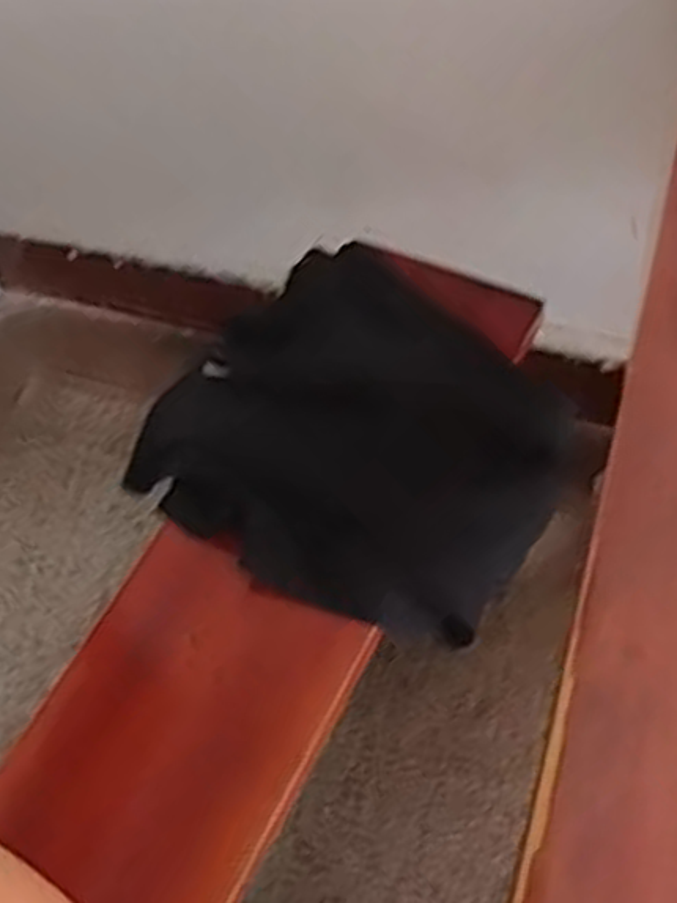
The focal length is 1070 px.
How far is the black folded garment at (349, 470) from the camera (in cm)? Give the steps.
Edges: (214, 346), (523, 566)
Physical span: about 35.2 cm
Span in pixels = sqrt((523 - 214)^2 + (566 - 346)^2) = 379 px
Depth = focal length * physical span / span in pixels = 1070 * 35.2 / 379 = 99.4 cm
